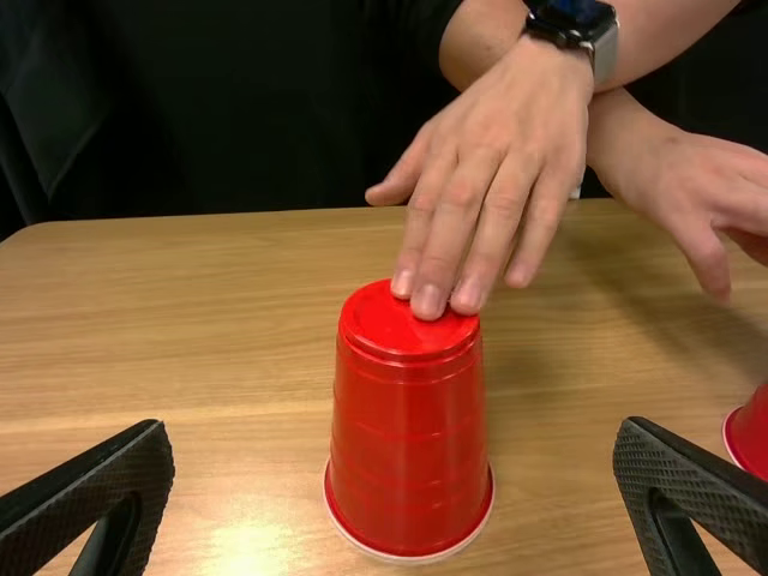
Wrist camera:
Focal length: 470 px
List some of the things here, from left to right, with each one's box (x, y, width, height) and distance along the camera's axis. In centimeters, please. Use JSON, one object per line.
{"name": "red plastic cup", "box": [324, 281, 169, 282], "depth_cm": 20.4}
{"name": "smartwatch", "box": [523, 0, 96, 84], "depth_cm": 26.9}

